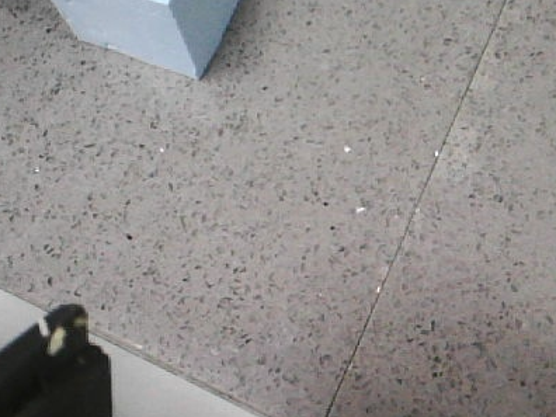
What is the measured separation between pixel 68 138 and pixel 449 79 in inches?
6.61

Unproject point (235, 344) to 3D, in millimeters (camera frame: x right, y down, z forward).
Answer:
(-16, 52, 272)

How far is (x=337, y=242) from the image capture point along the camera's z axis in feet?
0.919

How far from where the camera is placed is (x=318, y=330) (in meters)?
0.271

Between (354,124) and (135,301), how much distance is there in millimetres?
115

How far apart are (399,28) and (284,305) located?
5.26 inches

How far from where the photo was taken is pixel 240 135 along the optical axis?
29.7 cm

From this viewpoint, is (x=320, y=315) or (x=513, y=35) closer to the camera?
(x=320, y=315)

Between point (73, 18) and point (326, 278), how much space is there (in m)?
0.154

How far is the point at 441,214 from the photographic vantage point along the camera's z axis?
0.917 feet

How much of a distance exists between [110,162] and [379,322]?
0.131 m

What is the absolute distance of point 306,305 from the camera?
274 millimetres

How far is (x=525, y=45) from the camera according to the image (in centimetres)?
29.8

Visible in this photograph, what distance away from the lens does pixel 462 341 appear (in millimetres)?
265

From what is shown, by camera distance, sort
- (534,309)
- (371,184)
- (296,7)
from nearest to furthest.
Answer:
(534,309) < (371,184) < (296,7)

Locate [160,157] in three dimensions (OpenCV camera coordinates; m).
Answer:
(-0.050, -0.022, 0.298)

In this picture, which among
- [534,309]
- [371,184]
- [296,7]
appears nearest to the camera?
[534,309]

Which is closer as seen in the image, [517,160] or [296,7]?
[517,160]

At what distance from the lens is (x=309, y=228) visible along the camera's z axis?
0.928 ft

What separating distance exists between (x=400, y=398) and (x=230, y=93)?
145 mm

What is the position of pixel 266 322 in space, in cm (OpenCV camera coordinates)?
(-0.4, 4.4, 27.4)

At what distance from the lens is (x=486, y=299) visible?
26.8 cm
